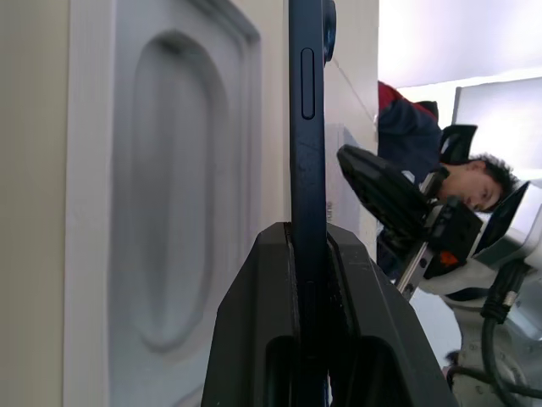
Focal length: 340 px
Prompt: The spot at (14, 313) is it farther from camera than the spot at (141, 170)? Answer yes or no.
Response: No

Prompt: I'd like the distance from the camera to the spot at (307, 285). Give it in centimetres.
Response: 7.6 cm

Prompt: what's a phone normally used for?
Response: It's used for calls, messages and running apps.

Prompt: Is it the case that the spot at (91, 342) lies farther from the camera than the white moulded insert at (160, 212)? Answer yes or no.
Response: No

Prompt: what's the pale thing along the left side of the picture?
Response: It's a white moulded tray with a rounded, elongated recess in it.

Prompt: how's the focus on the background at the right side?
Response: Soft and a bit blurry.

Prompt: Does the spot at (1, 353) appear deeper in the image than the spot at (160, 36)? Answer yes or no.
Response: No

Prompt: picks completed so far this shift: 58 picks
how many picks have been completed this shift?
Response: 58 picks have been completed so far this shift.

